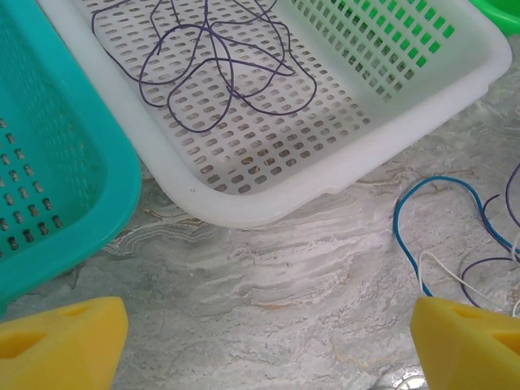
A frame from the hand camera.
**If you stood behind the camera looking the way it points, which hand would be on the side of the teal basket near (x=71, y=170): right or left?**
Left.

**Would turning the camera left reduce the error in centring the teal basket near (x=71, y=170)?**
Yes.

